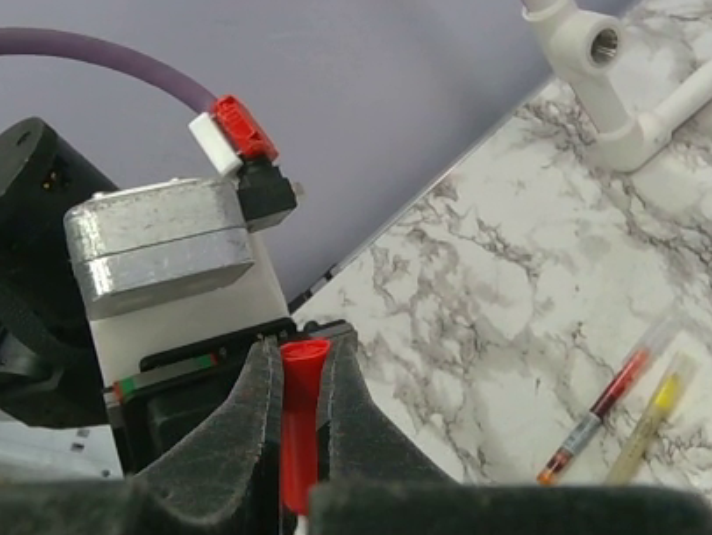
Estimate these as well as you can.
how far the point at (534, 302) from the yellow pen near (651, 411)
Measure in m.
approximately 0.138 m
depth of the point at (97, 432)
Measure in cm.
approximately 45.1 cm
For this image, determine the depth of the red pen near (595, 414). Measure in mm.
approximately 460 mm
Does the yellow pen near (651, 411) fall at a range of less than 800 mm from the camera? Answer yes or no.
yes
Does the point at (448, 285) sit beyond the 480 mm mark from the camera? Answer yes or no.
yes
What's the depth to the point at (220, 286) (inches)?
approximately 7.3 in
